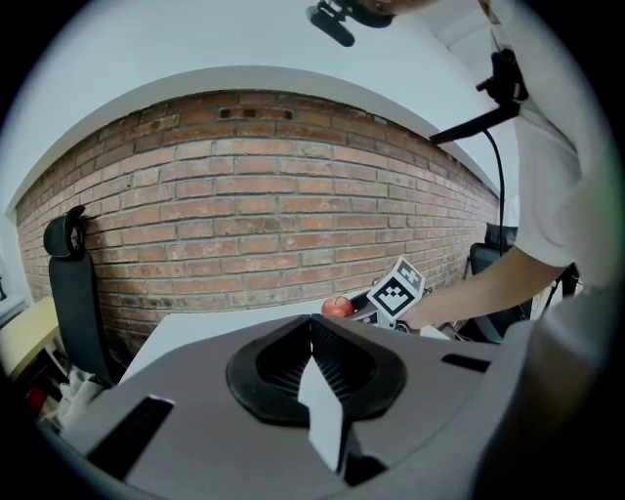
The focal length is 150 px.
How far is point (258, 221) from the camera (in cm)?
41.2
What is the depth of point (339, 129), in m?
0.417
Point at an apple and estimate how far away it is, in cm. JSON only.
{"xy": [338, 307], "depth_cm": 30.8}
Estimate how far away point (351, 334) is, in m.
0.076
